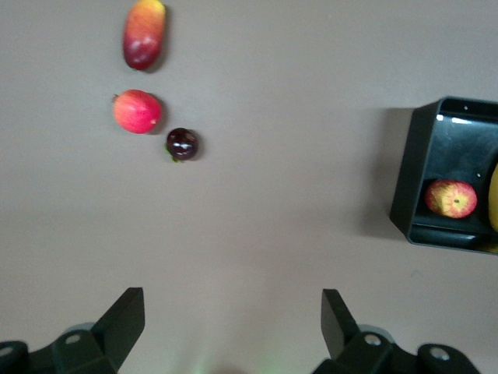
From the fingertips, the distance to the box located at <416, 179> comes to 44.8 cm.
